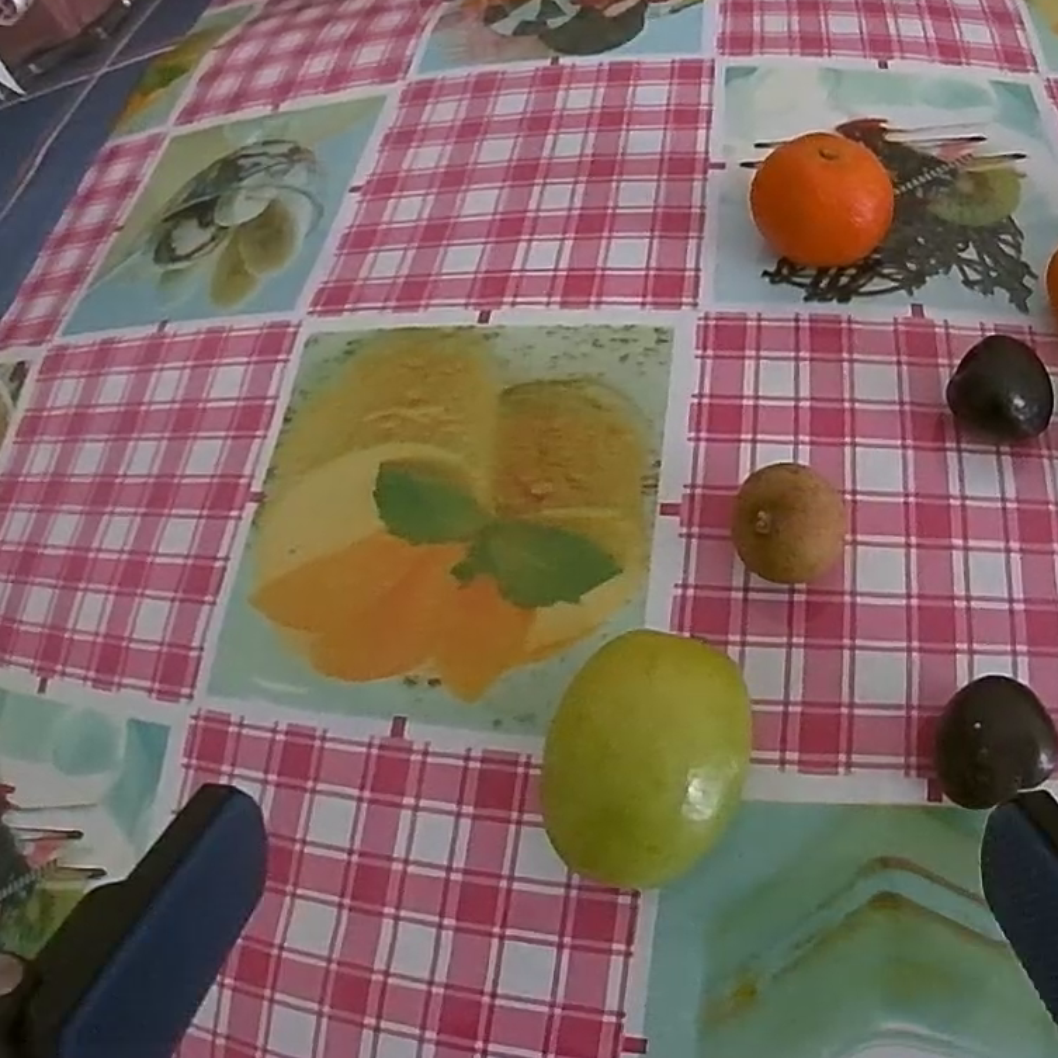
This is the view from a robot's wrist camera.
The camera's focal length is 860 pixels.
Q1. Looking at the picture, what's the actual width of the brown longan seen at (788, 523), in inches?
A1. Close to 1.0 inches.

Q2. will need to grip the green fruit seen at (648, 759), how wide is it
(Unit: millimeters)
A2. 39 millimeters wide.

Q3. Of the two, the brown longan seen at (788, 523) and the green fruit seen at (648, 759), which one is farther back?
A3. Probably the brown longan.

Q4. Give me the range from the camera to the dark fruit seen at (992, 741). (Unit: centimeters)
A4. Somewhere near 15.7 centimeters.

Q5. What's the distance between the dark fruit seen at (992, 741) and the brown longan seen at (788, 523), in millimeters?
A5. Looks like 62 millimeters.

